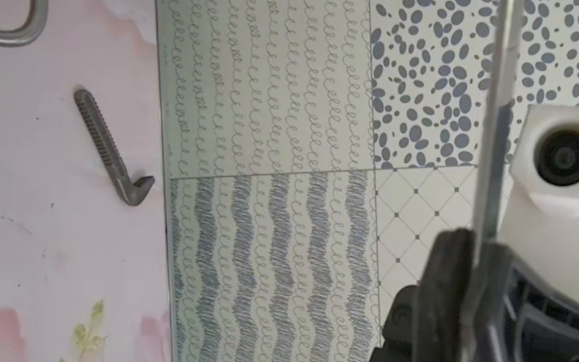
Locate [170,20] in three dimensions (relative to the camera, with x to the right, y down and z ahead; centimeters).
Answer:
(-15.0, -20.4, 82.6)

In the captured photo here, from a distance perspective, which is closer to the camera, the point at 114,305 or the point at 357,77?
the point at 114,305

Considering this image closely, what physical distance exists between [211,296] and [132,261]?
152 millimetres

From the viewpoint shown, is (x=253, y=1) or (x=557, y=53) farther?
(x=253, y=1)

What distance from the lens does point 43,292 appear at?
20.95 inches

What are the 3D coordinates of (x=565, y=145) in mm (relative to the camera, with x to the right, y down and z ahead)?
(95, -13, 158)

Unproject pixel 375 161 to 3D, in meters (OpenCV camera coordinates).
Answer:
(0.119, -0.025, 0.690)

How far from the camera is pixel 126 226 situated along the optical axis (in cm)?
64.3

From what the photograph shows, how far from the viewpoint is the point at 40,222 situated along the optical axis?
54.1 centimetres

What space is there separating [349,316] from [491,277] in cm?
63.0

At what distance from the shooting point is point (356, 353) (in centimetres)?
67.6

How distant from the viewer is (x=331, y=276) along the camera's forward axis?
69.9 centimetres

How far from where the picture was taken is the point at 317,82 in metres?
0.73

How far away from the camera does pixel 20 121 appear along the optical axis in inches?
21.16

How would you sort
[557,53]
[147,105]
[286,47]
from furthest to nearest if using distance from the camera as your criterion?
[286,47], [147,105], [557,53]

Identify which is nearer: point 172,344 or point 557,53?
point 557,53

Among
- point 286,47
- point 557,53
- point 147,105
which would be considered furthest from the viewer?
point 286,47

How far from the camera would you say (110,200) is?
625 mm

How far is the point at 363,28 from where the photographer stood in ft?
2.34

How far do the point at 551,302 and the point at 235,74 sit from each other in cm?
70.9

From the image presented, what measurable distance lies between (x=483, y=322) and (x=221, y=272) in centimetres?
70.6

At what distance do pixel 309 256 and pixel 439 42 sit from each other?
1.076 feet

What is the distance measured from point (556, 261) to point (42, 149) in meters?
0.51
